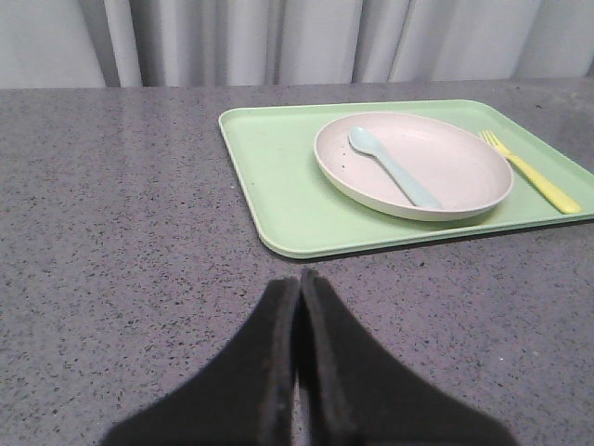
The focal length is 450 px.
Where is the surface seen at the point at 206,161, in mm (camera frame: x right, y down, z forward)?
(-94, -42, 471)

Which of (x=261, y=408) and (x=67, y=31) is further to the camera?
(x=67, y=31)

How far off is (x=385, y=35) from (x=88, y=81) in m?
0.421

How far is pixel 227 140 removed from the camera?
0.482 meters

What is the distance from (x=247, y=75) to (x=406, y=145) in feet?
0.873

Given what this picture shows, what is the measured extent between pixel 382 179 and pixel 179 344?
10.26 inches

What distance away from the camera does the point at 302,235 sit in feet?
1.264

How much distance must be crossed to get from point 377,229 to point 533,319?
0.136m

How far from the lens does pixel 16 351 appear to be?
10.82 inches

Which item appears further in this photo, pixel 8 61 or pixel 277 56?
pixel 277 56

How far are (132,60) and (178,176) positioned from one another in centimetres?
24.4

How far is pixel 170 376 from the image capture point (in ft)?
0.888

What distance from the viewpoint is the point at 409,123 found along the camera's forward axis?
1.772 feet

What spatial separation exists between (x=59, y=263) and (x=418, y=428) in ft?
1.106

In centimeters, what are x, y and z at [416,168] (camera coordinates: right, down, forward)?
(12.6, -3.6, 48.5)

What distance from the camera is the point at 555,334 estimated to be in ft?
1.064

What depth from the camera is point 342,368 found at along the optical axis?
0.075 metres

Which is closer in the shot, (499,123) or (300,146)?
(300,146)

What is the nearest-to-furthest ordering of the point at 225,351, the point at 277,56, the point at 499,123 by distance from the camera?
1. the point at 225,351
2. the point at 499,123
3. the point at 277,56

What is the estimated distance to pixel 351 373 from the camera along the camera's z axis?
2.88 inches

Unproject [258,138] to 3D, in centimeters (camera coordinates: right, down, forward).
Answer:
(-4.5, -7.2, 51.9)

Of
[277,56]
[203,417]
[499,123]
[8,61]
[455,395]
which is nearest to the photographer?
[203,417]

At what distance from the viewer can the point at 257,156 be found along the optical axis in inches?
19.13
